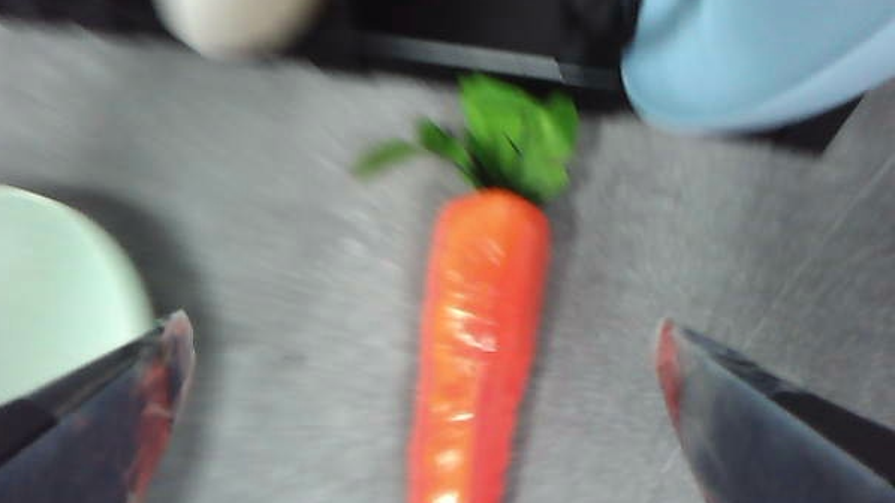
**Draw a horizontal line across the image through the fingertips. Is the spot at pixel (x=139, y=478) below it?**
yes

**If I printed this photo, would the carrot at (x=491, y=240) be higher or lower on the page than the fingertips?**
higher

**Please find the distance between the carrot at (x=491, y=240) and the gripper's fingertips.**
88 mm

